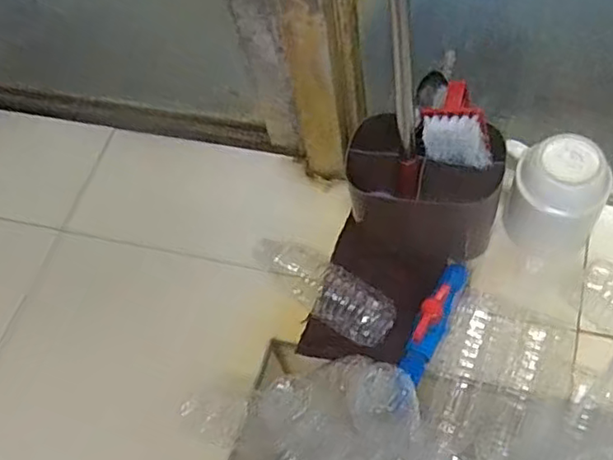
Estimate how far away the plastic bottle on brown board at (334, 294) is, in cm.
62.2
